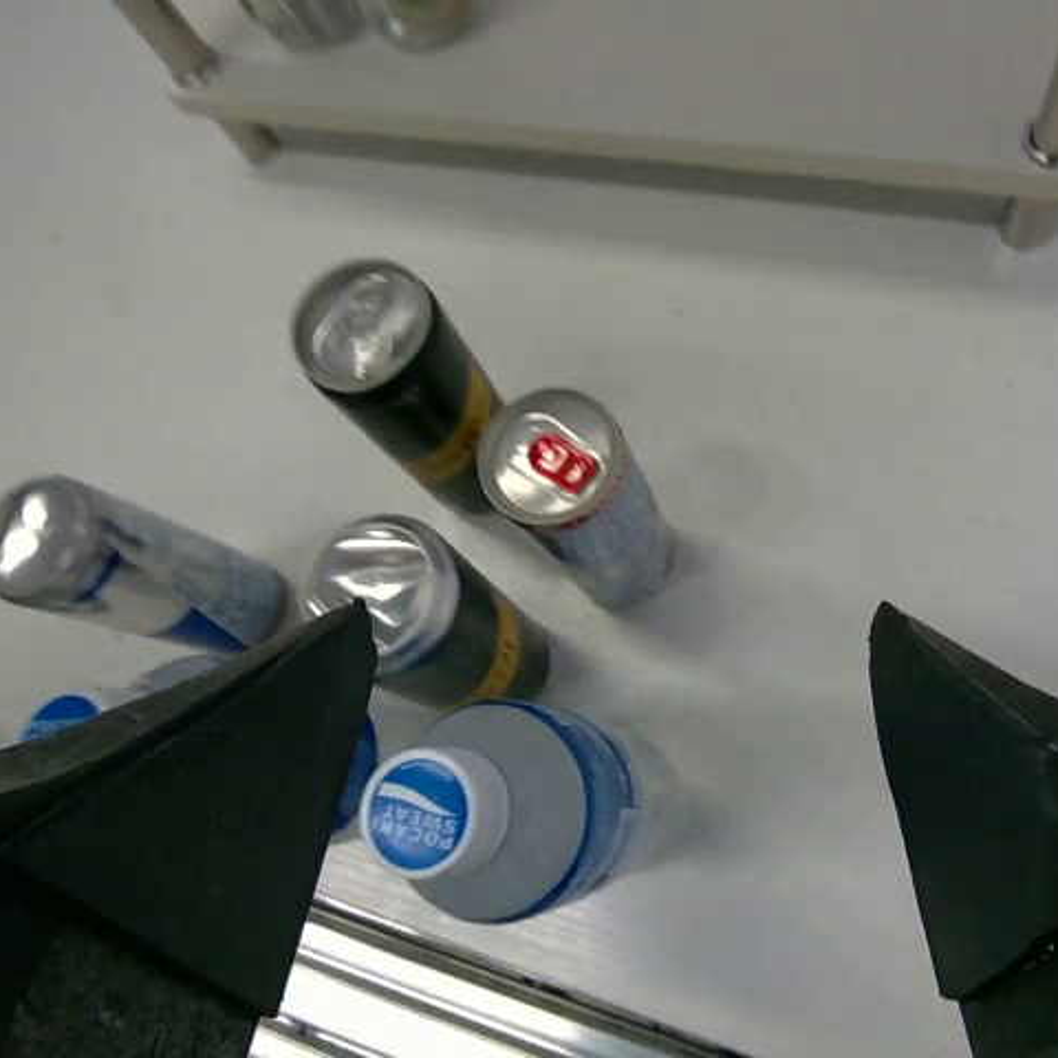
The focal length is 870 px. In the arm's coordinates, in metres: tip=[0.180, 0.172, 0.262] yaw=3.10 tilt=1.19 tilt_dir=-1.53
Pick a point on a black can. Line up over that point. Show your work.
Black can: pixel (378, 342)
Going straight down, the gripper lands at: (753, 733)
Offset right in the image ≈ -0.117 m
Offset up in the image ≈ 0.128 m
Image right, in the arm's axes = (cos(yaw), sin(yaw)) = (cos(3.10), sin(3.10)) = (-0.999, 0.042)
Image up, in the arm's axes = (-sin(yaw), cos(yaw)) = (-0.042, -0.999)
Move = offset right × image right + offset up × image up = -0.117 × (-0.999, 0.042) + 0.128 × (-0.042, -0.999) = (0.112, -0.133) m
Goal = tip + move = (0.180, 0.172) + (0.112, -0.133) = (0.292, 0.039) m
Length of the move = √(0.112² + (-0.133)²) = 0.174 m
Already lined up (within 0.02 m)? 0.174 ≥ 0.02, so no
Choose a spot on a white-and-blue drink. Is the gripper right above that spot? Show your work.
White-and-blue drink: pixel (69, 549)
Going straight down, the gripper lands at: (753, 733)
Offset right in the image ≈ -0.240 m
Offset up in the image ≈ 0.058 m
Image right, in the arm's axes = (cos(yaw), sin(yaw)) = (cos(3.10), sin(3.10)) = (-0.999, 0.042)
Image up, in the arm's axes = (-sin(yaw), cos(yaw)) = (-0.042, -0.999)
Move = offset right × image right + offset up × image up = -0.240 × (-0.999, 0.042) + 0.058 × (-0.042, -0.999) = (0.237, -0.068) m
Goal = tip + move = (0.180, 0.172) + (0.237, -0.068) = (0.417, 0.104) m
Length of the move = √(0.237² + (-0.068)²) = 0.247 m
Lined up (within 0.02 m)? 0.247 ≥ 0.02, so no
